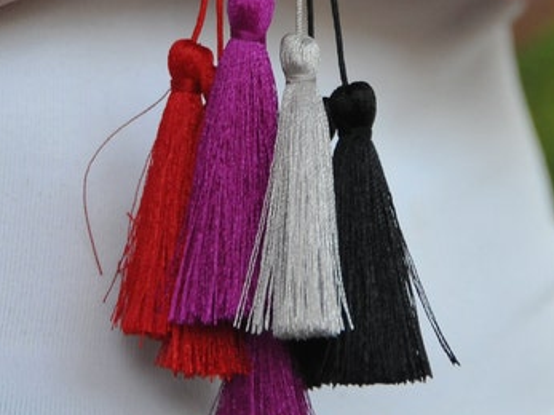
Q: i need the depth for the purple tassel @ column 229, row 169
Options: 34.2 cm | 57.6 cm
A: 34.2 cm
Q: Let me know the depth of the tassel head knot @ column 352, row 110.
Options: 16.7 cm | 35.0 cm | 8.0 cm | 73.3 cm
A: 35.0 cm
Q: distance from camera to the black tassel @ column 368, row 264?
Options: 34.4 cm | 19.5 cm
A: 34.4 cm
